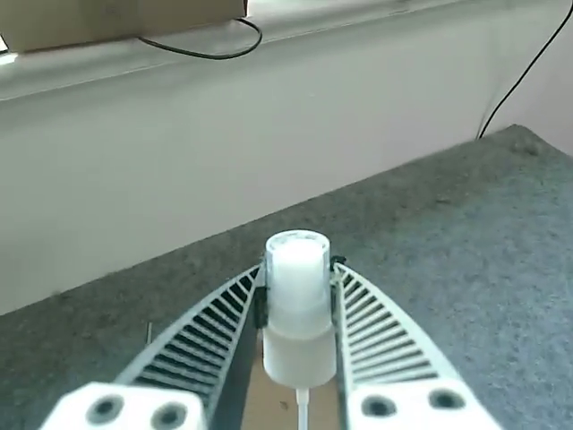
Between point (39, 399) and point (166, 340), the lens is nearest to point (166, 340).
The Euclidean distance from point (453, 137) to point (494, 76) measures 102mm.
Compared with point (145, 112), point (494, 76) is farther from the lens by 205mm.
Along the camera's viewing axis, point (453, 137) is 643mm out.
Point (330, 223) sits 536mm from the camera.
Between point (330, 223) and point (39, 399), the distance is 368mm.
